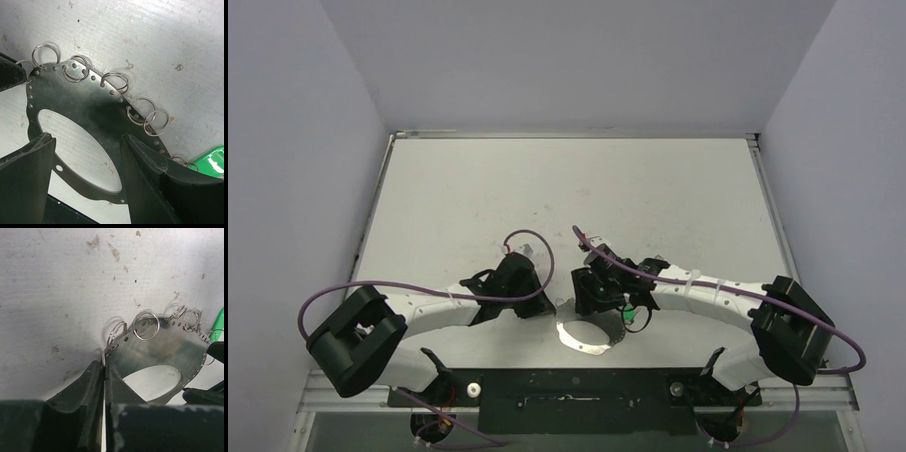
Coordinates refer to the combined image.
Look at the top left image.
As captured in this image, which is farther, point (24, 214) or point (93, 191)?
point (93, 191)

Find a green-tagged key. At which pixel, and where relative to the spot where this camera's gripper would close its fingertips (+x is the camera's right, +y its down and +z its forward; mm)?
(218,161), offset (107, 23, 29)

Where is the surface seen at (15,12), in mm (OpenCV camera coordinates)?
(-83, -85, 165)

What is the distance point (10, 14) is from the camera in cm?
16.6

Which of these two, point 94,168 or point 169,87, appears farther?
point 94,168

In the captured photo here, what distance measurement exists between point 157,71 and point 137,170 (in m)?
0.088

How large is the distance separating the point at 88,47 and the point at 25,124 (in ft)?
0.350

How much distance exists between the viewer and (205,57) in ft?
0.499

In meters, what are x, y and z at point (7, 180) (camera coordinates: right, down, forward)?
(-0.035, 0.023, 0.065)

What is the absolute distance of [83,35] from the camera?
0.162 m

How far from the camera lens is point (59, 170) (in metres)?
0.220

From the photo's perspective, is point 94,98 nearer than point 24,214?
No

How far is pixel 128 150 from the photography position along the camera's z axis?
0.401ft

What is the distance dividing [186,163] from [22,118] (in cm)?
16.4

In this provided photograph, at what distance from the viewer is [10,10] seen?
16.5cm

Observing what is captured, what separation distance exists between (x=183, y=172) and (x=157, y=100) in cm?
9.9

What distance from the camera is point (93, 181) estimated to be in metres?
0.216

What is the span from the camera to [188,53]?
6.03 inches
